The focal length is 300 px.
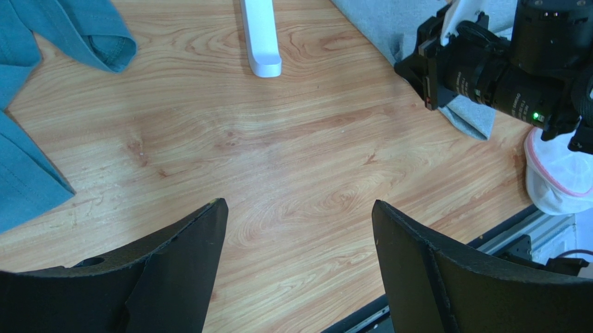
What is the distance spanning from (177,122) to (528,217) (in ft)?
2.284

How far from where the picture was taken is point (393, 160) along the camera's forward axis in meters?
0.432

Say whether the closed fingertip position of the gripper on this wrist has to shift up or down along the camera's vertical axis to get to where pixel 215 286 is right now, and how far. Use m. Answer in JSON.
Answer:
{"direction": "down", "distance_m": 0.110}

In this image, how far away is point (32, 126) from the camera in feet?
0.807

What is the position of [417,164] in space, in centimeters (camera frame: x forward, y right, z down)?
(45.6, 17.8, -0.7)

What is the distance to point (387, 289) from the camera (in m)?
0.123

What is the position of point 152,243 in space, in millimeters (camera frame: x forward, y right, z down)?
(89, -44, 22)

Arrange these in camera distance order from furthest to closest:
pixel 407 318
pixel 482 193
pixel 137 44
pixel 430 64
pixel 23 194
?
pixel 482 193, pixel 430 64, pixel 137 44, pixel 23 194, pixel 407 318

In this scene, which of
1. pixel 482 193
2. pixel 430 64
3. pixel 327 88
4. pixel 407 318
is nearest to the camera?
pixel 407 318

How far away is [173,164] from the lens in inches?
11.75

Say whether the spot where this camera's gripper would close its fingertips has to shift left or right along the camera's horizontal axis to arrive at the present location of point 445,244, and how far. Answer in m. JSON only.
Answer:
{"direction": "right", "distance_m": 0.044}

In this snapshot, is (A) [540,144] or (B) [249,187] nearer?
(B) [249,187]

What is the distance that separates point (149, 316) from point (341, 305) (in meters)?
0.379

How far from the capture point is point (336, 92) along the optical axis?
0.379 meters

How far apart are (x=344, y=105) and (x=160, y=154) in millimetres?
225

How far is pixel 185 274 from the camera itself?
0.096m

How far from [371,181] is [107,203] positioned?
31.1 centimetres

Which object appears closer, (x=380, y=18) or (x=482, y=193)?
(x=380, y=18)

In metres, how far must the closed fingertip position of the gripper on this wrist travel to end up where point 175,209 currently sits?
0.199

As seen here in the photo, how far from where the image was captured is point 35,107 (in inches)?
9.68

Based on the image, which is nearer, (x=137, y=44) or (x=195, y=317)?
(x=195, y=317)

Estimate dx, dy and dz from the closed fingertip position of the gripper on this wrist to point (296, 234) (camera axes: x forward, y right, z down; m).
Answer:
(0.219, -0.005, 0.060)

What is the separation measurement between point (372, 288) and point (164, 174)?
32.3cm

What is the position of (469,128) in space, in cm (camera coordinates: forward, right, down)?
(49.4, 27.8, -6.8)

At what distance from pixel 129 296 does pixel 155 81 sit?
26.7 cm

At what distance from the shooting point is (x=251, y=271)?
0.346m

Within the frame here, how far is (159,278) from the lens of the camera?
0.079 m
